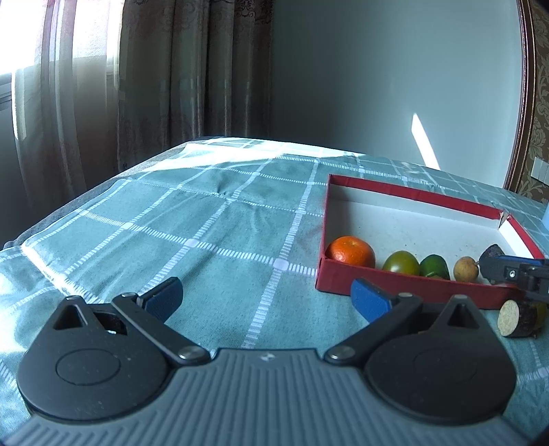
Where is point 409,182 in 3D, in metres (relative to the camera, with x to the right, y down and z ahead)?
(0.280, -0.068, 0.445)

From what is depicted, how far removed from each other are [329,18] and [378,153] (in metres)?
0.71

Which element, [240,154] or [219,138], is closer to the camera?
[240,154]

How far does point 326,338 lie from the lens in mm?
158

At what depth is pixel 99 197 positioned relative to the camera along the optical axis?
1.066 feet

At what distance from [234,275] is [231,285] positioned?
12mm

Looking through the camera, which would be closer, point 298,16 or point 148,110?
point 148,110

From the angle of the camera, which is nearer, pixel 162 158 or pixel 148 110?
pixel 162 158

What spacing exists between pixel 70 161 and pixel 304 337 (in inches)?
28.29

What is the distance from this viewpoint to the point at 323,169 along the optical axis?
45.6 cm

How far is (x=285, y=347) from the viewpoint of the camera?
152 millimetres

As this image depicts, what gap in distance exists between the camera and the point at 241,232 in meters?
0.27

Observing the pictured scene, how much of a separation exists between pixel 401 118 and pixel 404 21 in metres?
0.48

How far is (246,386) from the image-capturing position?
0.05m

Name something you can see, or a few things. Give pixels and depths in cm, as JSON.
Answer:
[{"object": "curtains", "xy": [164, 69], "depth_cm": 69.5}]

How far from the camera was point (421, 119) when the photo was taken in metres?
0.92

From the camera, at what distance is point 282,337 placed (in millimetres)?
159

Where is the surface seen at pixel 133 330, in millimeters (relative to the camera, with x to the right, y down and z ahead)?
(-44, 37, 70)
